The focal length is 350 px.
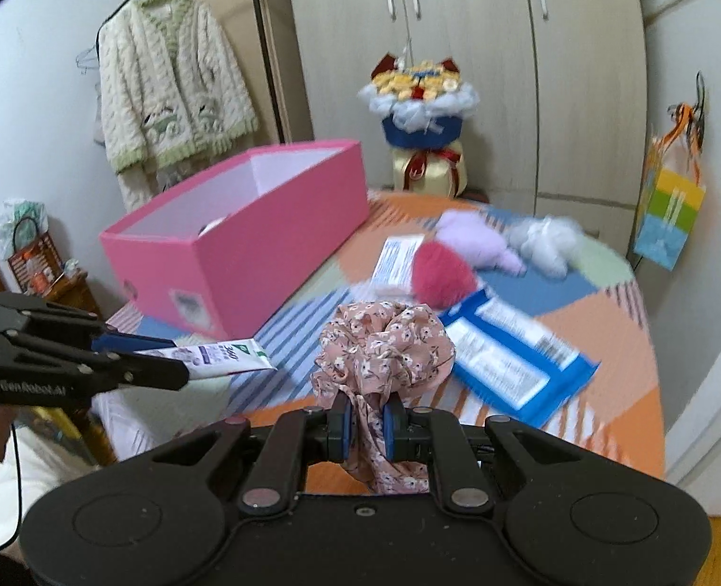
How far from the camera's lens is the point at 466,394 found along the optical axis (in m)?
0.23

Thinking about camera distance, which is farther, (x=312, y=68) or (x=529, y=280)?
(x=312, y=68)

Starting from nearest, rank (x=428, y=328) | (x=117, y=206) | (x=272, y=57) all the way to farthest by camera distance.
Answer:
(x=428, y=328)
(x=272, y=57)
(x=117, y=206)

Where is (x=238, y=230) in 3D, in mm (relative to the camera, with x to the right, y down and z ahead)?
(-100, -52, 275)

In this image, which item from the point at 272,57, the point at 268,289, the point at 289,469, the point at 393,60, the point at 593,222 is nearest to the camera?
the point at 289,469

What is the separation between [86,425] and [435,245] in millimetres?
1459

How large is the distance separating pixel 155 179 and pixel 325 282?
1.01m

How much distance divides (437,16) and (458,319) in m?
0.94

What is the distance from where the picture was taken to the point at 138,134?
0.84 m

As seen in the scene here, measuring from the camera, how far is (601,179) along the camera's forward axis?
834 millimetres

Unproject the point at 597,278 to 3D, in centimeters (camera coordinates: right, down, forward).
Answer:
(25.8, -2.0, 32.3)

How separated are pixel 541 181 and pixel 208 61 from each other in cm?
117.0

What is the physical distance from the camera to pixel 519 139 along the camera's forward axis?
87.8 cm

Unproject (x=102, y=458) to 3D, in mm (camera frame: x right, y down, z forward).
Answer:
(-908, 559, 887)

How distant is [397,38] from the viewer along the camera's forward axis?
82.4 cm

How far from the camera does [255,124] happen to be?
113.7cm

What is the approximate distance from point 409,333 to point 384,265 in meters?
0.20

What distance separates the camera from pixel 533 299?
0.993 ft

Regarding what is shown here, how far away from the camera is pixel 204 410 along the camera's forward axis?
0.784 feet

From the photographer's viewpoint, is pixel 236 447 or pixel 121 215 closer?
pixel 236 447

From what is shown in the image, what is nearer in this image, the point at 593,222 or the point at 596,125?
the point at 596,125

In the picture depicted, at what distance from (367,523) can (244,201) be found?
0.55 metres

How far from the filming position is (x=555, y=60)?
2.307ft
